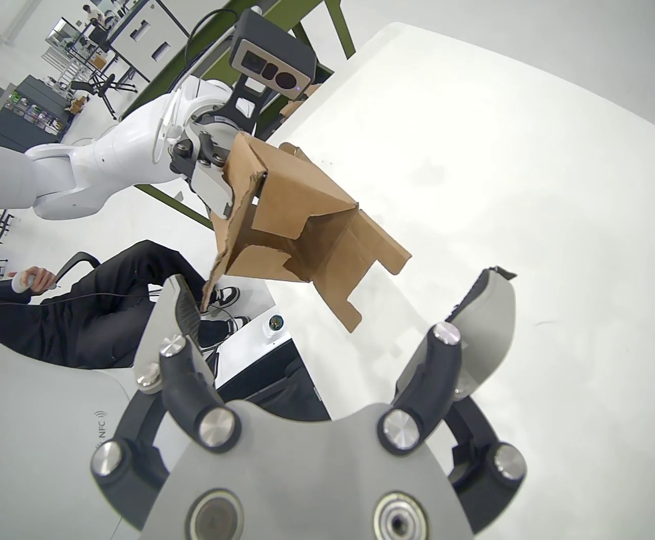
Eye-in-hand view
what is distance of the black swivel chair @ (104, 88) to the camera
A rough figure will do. 287 cm
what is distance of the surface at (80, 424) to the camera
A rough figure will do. 22 cm
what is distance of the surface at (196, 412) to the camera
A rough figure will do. 6 cm
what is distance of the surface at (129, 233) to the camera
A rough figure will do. 210 cm
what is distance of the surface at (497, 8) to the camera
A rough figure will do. 116 cm
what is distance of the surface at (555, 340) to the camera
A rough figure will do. 26 cm
